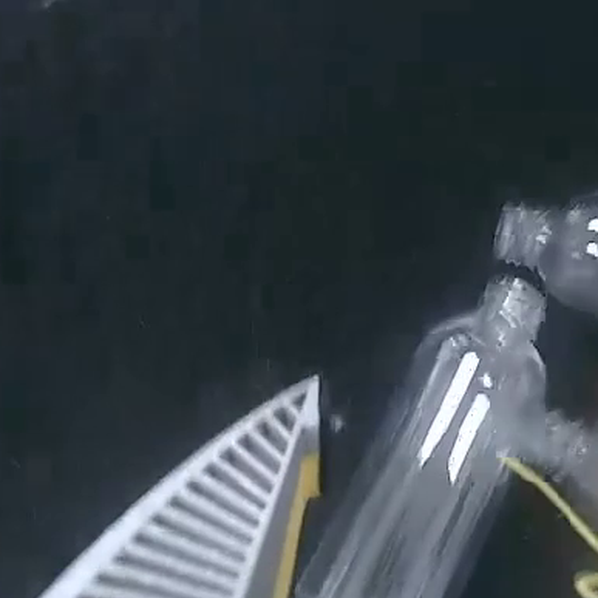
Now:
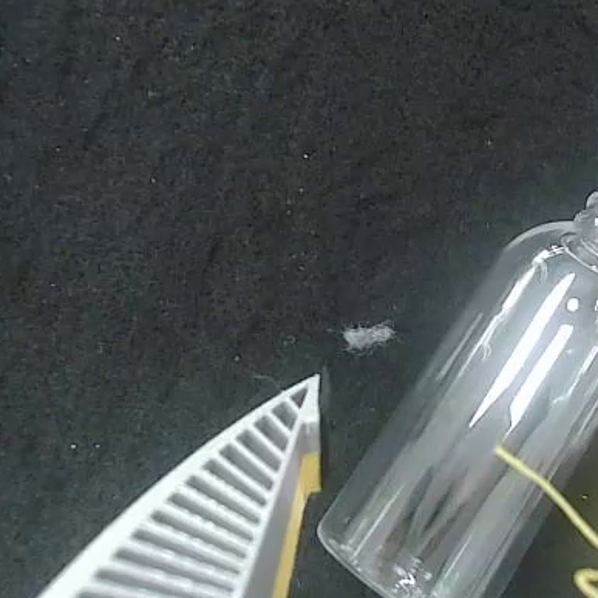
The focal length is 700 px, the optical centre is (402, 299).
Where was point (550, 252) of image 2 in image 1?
[459, 342]
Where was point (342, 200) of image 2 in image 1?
[299, 310]
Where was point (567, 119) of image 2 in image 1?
[476, 224]
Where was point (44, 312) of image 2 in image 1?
[63, 431]
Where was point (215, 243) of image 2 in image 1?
[198, 357]
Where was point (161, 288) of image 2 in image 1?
[157, 399]
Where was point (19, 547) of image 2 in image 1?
out of view
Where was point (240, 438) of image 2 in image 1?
on the gripper
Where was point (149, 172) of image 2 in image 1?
[140, 306]
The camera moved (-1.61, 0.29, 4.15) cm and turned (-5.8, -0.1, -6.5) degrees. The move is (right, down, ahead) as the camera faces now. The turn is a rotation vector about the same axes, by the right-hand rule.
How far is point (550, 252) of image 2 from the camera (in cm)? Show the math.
In image 1: (459, 342)
Lens distortion: small
Without the rotation = (459, 342) rotated by (5.8, 0.1, 6.5) degrees = (459, 277)
Shift in x = 459 - 550 = -91 px
Pixels from centre = 459 - 402 = 57 px
Depth = (focal length · move right - pixels from centre · move ahead) / shift = (700 · (-1.61) - 57 · 4.15) / (-91) = (-1127 - 236.55) / (-91) = -1363.55 / (-91) = 15.0 cm
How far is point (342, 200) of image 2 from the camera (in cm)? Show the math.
In image 1: (299, 310)
Lens distortion: small
Without the rotation = (299, 310) rotated by (5.8, 0.1, 6.5) degrees = (303, 227)
Shift in x = 303 - 342 = -39 px
Pixels from centre = 303 - 402 = -99 px
Depth = (focal length · move right - pixels from centre · move ahead) / shift = (700 · (-1.61) - (-99) · 4.15) / (-39) = (-1127 - (-410.85)) / (-39) = -716.15 / (-39) = 18.4 cm
